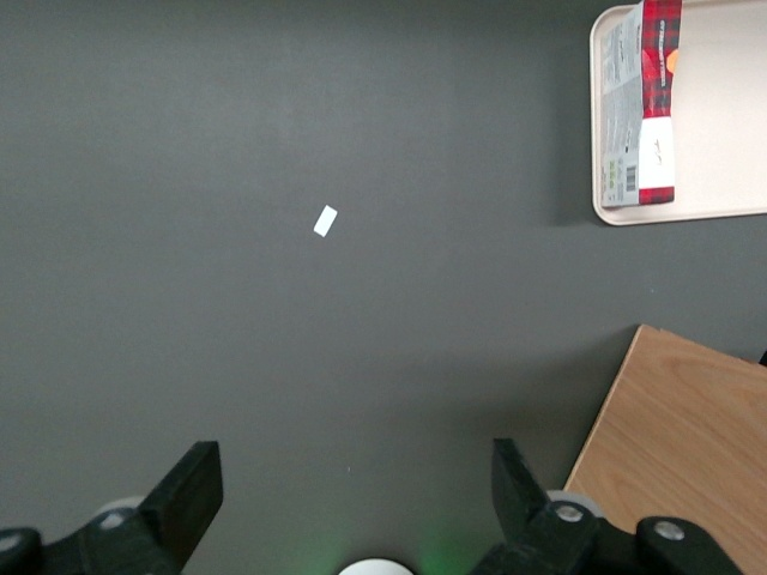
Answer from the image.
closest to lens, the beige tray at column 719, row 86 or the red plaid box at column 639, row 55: the red plaid box
